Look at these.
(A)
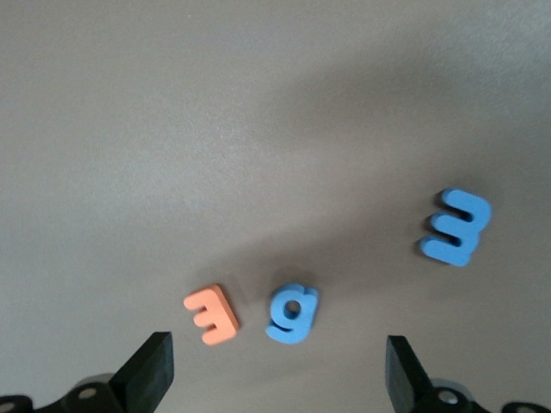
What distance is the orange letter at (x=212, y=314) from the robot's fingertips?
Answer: approx. 2.2 inches
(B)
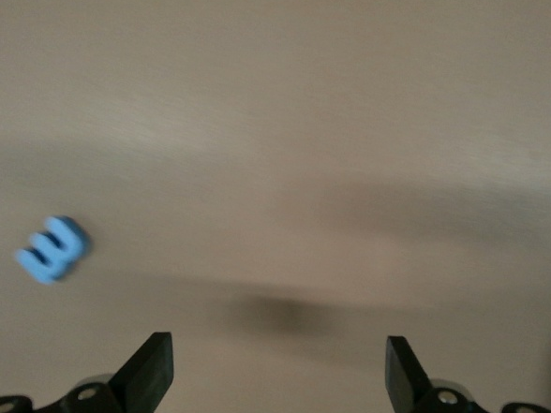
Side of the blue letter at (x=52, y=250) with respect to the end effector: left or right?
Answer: left
